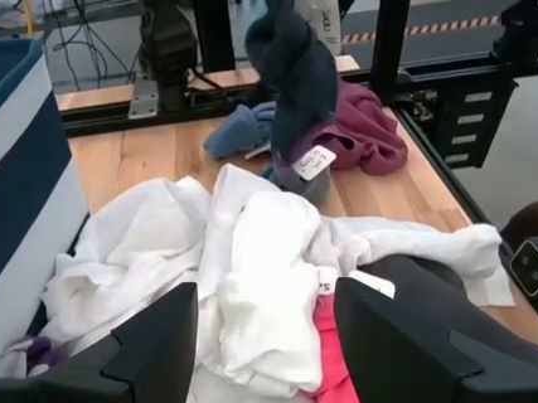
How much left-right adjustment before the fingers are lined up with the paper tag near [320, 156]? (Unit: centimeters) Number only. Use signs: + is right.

9.9

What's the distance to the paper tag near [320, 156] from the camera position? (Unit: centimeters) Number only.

51.4

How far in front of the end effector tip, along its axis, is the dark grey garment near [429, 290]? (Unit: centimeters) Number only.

20.1

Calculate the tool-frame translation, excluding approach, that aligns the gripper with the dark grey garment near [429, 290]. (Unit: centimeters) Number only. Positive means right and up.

(15.0, -10.4)

